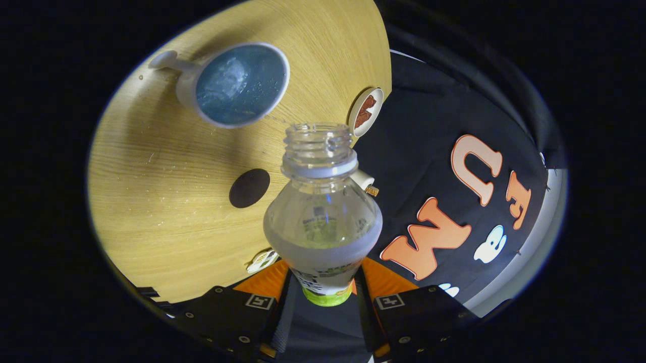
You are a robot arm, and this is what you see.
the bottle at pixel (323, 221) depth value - 2.9 inches
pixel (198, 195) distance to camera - 8.6 inches
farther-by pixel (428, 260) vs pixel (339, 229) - 18.0 inches
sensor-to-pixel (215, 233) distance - 11.8 inches
